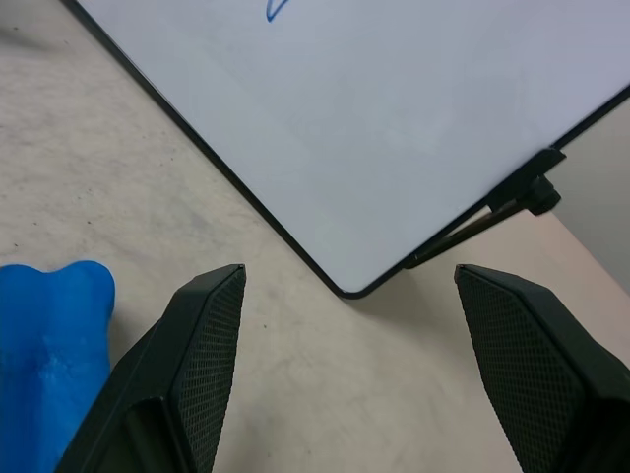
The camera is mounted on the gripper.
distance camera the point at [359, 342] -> Somewhere near 8 in.
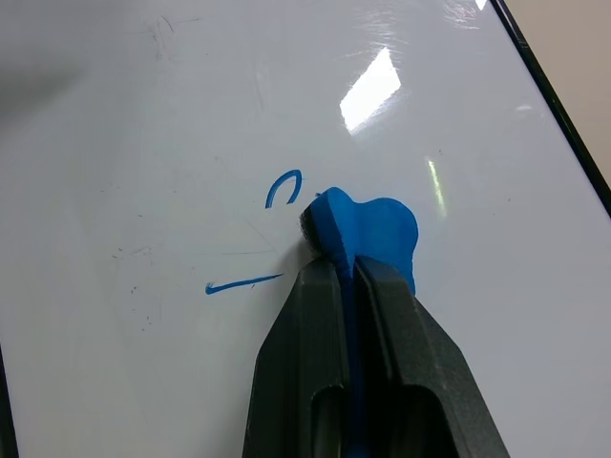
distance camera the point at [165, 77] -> Somewhere near 5 in.
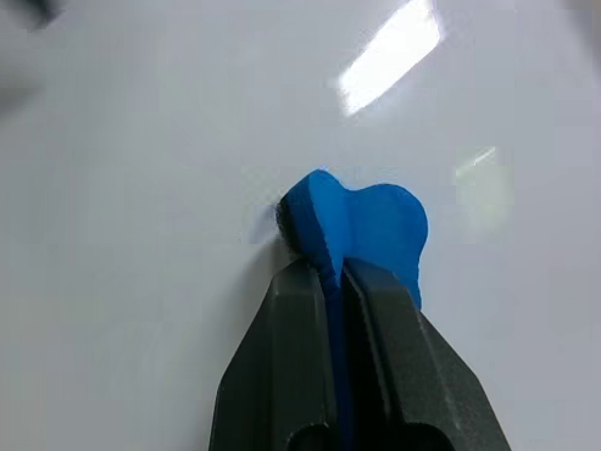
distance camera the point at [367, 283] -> Somewhere near 3 in.
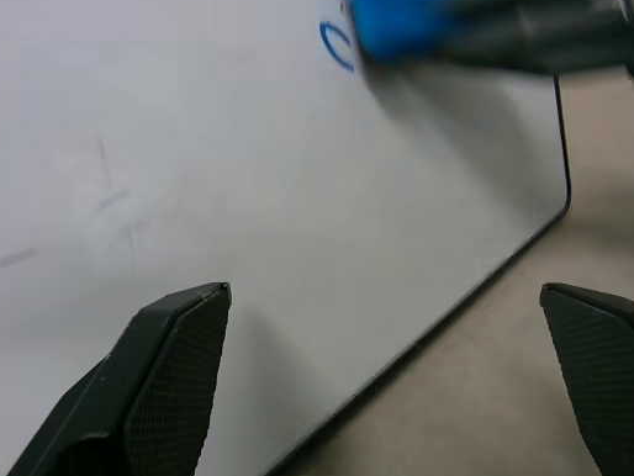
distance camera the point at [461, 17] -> Somewhere near 6 in.
